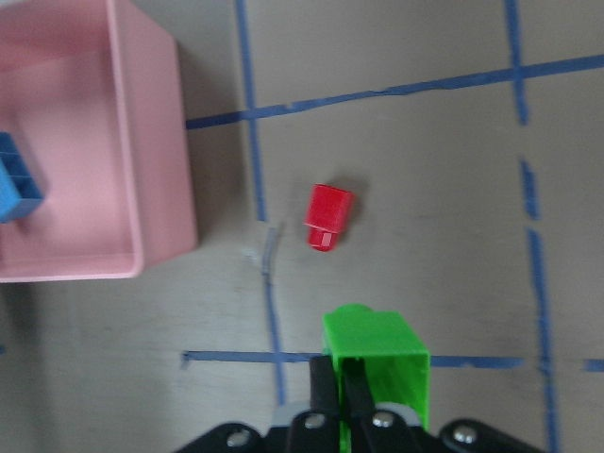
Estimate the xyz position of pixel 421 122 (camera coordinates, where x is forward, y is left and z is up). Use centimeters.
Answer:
(38.0, -10.2, 9.0)

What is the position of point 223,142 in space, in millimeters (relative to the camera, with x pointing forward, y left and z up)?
(436, 80, 84)

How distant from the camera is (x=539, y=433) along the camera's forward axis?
0.368m

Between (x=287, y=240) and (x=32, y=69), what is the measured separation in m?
0.356

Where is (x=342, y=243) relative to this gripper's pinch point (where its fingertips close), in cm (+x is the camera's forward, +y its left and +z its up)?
(24.8, -2.4, 4.1)

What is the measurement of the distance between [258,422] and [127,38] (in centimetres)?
37.7

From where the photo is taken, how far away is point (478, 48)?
1.190 ft

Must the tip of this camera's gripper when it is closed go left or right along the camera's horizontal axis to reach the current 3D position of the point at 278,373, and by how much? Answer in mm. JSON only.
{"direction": "left", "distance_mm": 37}

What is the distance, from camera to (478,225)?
372 millimetres

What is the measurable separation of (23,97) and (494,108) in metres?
0.502

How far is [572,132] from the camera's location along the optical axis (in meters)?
0.347

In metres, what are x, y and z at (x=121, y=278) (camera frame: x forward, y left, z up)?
(0.484, 0.202, -0.058)

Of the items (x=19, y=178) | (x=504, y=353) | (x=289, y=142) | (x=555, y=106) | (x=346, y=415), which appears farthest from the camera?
(x=19, y=178)

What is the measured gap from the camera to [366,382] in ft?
0.449

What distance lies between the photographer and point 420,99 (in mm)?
379

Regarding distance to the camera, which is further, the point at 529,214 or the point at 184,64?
the point at 184,64

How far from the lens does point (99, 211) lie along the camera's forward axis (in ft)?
1.584

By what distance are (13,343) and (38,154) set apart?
238 millimetres

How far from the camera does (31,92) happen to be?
0.498 metres

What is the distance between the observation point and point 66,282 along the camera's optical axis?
508 mm

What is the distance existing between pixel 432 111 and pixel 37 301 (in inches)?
19.33

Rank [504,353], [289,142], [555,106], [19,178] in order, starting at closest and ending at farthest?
[555,106] → [504,353] → [289,142] → [19,178]

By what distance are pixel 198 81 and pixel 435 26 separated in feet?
0.748

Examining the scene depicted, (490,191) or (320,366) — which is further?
(490,191)

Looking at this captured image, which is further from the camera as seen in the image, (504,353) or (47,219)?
(47,219)

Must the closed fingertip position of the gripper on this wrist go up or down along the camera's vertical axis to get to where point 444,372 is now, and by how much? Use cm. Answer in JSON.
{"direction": "down", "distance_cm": 7.1}

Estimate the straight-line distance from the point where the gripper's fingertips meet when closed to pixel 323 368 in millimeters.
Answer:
17
